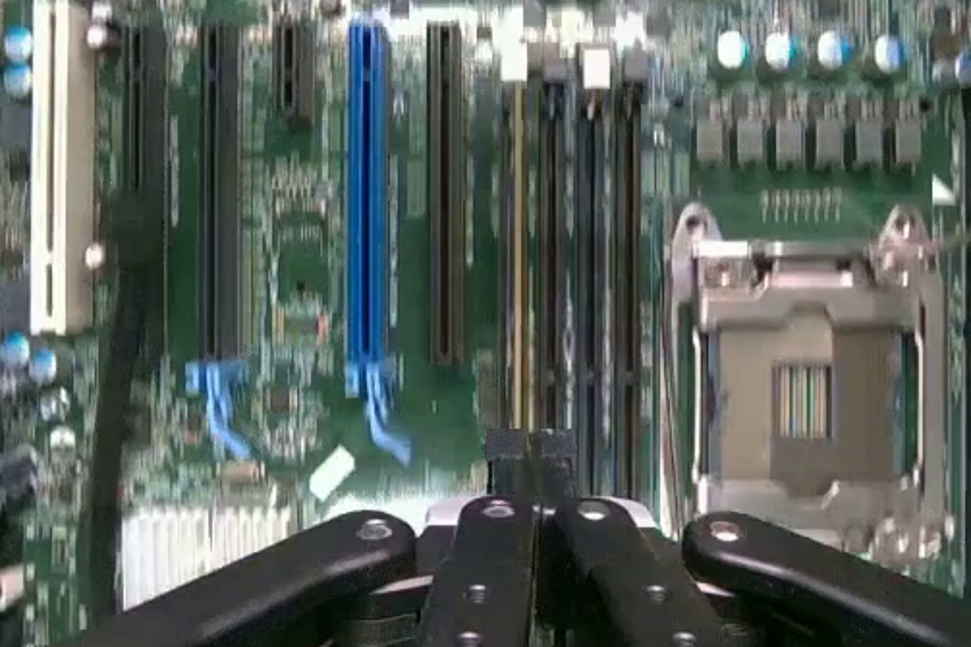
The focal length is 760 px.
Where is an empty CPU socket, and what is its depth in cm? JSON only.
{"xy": [804, 396], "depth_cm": 20.3}
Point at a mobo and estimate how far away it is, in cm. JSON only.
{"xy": [313, 234], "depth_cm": 21.0}
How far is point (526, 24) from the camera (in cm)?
20.9
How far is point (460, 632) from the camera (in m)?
0.076
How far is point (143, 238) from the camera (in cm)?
19.1
